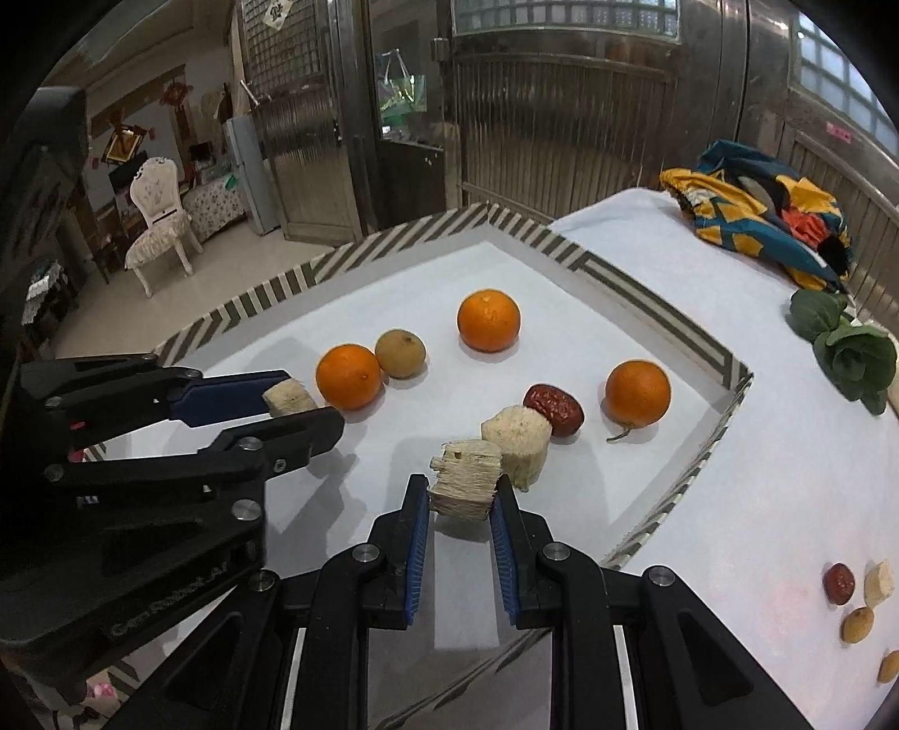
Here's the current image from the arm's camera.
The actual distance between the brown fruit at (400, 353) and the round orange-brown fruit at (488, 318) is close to 1.9 inches.
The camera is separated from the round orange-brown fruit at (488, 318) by 6.7 inches.
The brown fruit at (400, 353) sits 6.4 inches from the camera.
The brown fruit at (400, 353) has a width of 1.0 inches.
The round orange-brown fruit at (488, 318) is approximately 1.3 inches in width.
